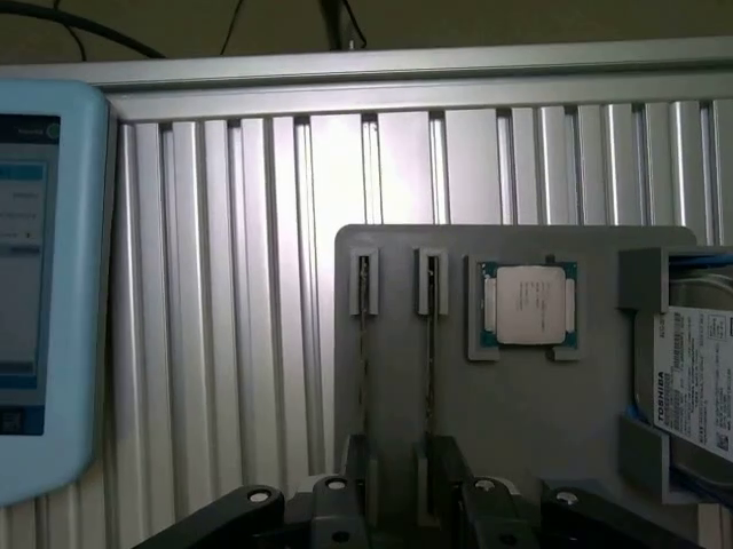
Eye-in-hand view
Which is at a greater distance from the camera, the silver drive at column 698, row 390 or the worktop at column 230, row 344? Answer: the worktop
Work out how far the spot at column 39, row 339 is from the camera's viewpoint. Answer: 9.0 inches
what depth is the processor at column 527, row 302 at Answer: 9.5 inches
